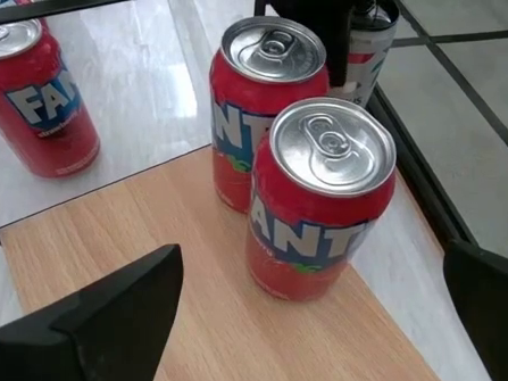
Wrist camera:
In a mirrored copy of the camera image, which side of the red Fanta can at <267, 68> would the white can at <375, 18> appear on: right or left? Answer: Left.
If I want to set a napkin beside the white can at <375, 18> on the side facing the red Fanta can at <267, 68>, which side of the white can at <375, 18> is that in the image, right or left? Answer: Left.
